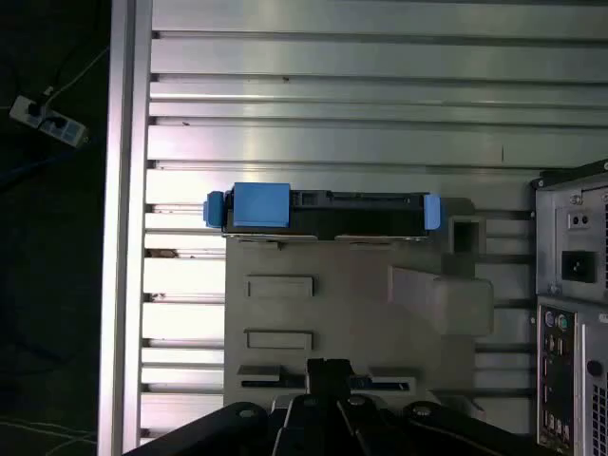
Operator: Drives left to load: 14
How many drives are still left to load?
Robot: There are 14 drives left to load.
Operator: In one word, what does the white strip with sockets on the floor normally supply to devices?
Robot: Electricity
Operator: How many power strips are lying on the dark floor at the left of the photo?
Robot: One power strip
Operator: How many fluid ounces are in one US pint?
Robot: 16 fluid ounces
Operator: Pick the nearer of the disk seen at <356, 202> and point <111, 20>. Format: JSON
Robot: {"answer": "disk seen at <356, 202>"}
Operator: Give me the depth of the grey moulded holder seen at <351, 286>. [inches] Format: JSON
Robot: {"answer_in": 12.8}
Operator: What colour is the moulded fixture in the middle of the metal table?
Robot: Grey
